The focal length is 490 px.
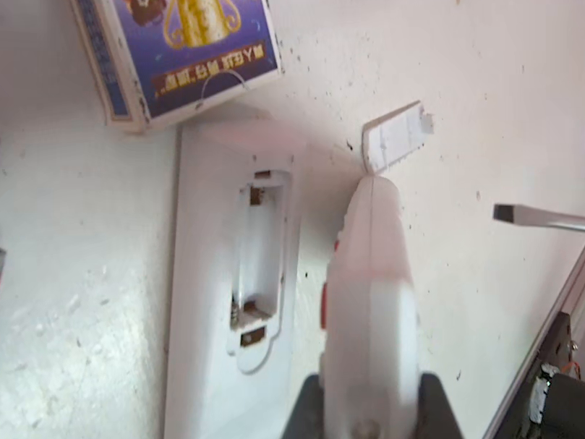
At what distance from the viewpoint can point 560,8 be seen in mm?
430

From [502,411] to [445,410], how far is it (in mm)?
398

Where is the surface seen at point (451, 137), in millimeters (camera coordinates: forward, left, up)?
(313, -109, 52)

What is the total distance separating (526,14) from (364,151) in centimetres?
24.6

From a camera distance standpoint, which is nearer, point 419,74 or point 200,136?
point 200,136

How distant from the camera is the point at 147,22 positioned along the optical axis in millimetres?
144

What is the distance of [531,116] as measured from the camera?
0.406 m

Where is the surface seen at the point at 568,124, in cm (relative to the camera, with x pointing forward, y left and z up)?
(48.2, -30.1, 9.5)

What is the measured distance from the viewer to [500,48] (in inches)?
13.67

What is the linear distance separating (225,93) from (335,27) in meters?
0.085

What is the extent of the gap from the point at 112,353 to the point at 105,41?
0.307 ft

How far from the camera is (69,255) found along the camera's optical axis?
0.162 metres

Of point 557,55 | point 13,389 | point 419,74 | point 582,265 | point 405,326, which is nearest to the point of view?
point 405,326

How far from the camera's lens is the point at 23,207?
15.1cm

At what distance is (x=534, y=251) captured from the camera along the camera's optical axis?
1.474 feet

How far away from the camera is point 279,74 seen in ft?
0.592

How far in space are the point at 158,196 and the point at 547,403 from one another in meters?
0.412

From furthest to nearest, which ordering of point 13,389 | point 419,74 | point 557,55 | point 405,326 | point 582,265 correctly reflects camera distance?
point 582,265, point 557,55, point 419,74, point 13,389, point 405,326

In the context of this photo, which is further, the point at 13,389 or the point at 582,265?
the point at 582,265

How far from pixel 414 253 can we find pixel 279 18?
16.3 centimetres

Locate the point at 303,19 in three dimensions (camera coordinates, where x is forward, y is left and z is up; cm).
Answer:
(20.8, -0.5, 8.4)

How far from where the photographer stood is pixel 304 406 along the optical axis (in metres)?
0.085

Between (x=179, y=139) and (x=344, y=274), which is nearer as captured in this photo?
(x=344, y=274)
